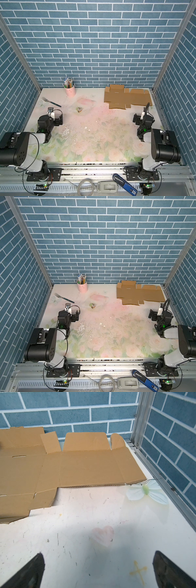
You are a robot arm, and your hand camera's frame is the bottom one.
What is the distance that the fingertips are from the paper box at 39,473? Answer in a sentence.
Measured from the fingertips, the paper box at 39,473 is 10.2 in away.
